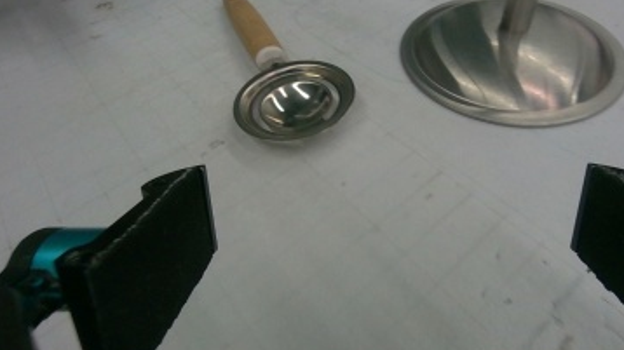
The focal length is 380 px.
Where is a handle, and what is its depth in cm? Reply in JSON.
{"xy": [260, 42], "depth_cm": 25.6}
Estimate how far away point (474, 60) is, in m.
0.247
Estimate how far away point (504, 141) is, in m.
0.209
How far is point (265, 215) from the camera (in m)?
0.191
